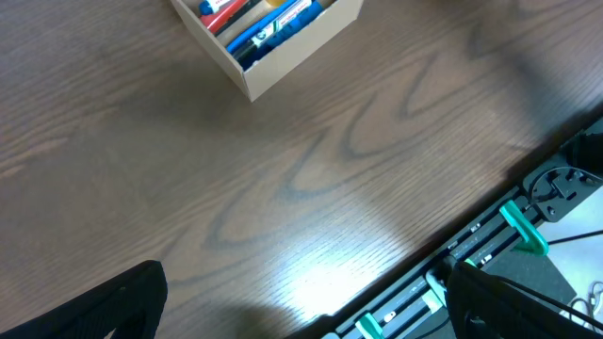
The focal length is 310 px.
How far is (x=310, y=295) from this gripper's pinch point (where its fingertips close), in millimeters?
317

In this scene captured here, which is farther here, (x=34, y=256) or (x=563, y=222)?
(x=563, y=222)

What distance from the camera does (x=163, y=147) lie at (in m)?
0.40

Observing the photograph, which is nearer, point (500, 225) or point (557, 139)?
point (500, 225)

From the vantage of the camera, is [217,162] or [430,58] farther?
[430,58]

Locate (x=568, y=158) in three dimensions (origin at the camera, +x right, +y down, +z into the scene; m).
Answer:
(0.347, -0.015, 0.397)

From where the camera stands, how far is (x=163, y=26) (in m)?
0.41

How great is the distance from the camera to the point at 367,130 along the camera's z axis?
41.3 cm

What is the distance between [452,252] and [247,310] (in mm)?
267

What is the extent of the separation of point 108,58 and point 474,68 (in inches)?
19.82

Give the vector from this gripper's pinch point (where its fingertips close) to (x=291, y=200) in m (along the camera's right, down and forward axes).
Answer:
(-0.015, 0.005, 0.302)

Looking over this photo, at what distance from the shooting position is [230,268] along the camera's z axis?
0.38 meters

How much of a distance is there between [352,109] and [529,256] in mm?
304

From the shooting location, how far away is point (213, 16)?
38.4cm

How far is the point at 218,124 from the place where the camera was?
40.3 centimetres

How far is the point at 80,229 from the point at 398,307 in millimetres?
406

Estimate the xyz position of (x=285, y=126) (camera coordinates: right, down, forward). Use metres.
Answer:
(-0.024, -0.058, 0.408)

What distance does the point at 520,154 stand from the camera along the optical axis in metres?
0.42

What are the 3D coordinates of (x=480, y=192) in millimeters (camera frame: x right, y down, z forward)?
(239, 31, 413)

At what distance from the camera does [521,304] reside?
0.07 m

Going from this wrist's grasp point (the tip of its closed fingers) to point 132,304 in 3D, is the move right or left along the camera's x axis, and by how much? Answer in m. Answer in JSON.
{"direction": "left", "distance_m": 0.043}

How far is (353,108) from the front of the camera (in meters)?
0.42

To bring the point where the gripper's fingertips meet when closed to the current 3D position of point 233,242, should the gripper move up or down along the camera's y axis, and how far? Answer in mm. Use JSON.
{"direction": "down", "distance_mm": 58}

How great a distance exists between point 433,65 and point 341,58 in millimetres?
131

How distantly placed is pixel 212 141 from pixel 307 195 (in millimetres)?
143
